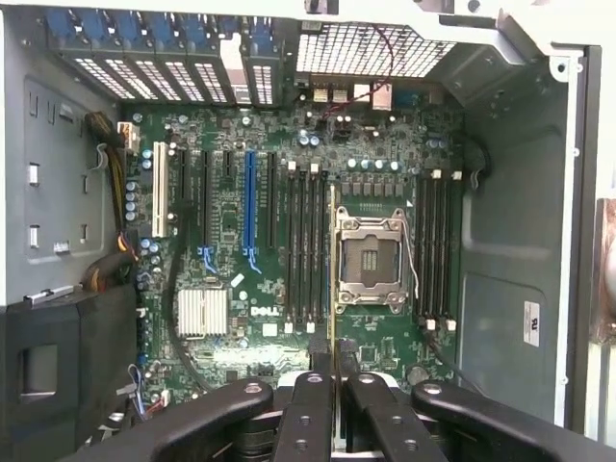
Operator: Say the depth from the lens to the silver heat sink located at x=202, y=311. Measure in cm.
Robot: 35.4 centimeters
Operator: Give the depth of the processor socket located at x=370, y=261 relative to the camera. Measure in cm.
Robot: 36.6 centimeters
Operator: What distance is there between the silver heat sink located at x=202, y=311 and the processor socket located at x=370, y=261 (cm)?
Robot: 16.5 centimeters
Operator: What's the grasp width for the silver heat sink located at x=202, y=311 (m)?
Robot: 0.044 meters
